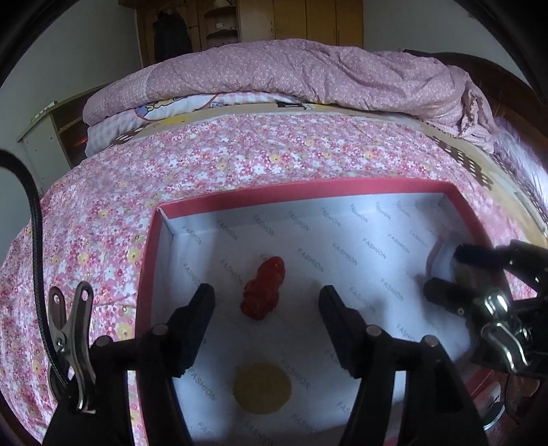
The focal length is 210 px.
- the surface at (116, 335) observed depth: 108 millimeters.
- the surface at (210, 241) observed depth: 150 millimeters.
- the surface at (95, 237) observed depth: 156 millimeters.
